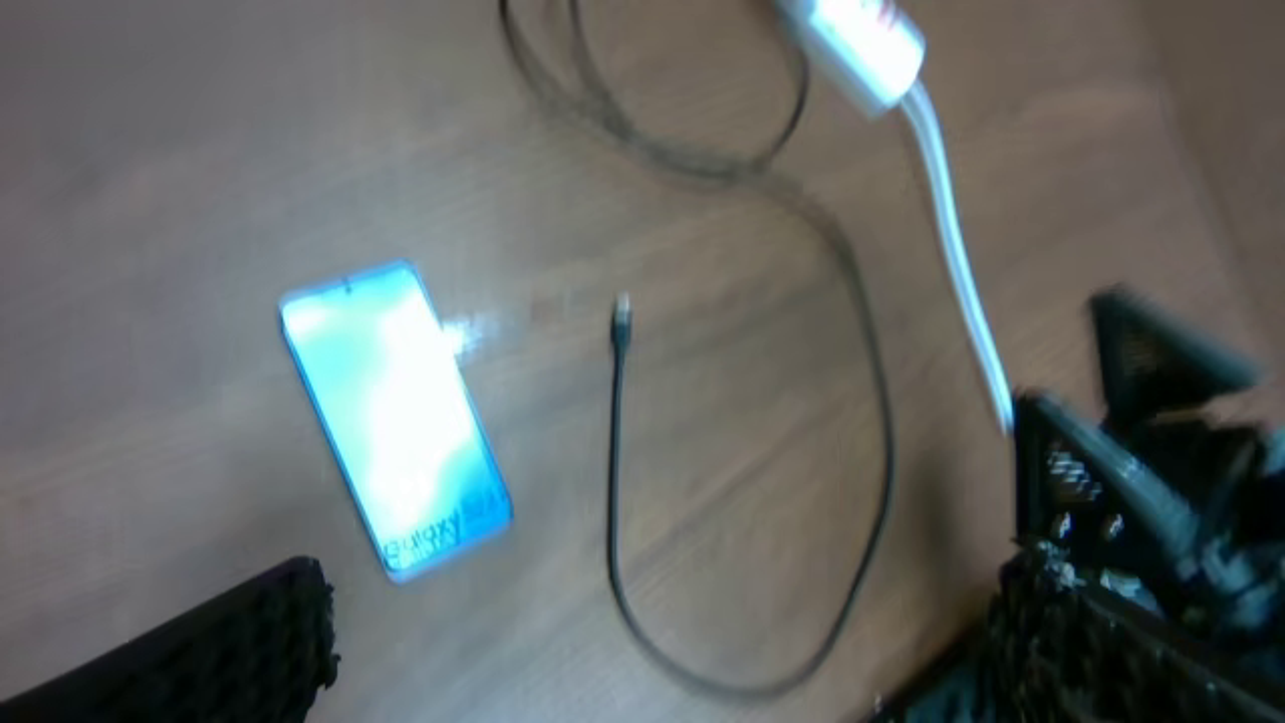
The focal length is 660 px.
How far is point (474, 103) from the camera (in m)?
0.41
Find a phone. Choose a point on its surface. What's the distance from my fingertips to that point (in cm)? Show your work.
Where the fingertips would meet: pixel (637, 593), depth ≈ 9.5 cm
Phone: pixel (368, 342), depth ≈ 35.7 cm
Ahead = object depth - fingertip depth = 35.7 - 9.5 = 26.2 cm
Right of the fingertips ≈ -15.0 cm
Down from the fingertips ≈ -4.5 cm
Distance = sqrt(ahead^2 + right^2 + down^2) = sqrt(26.2^2 + (-15.0)^2 + (-4.5)^2) = 30.5 cm
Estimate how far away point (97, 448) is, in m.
0.31
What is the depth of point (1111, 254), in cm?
64.7
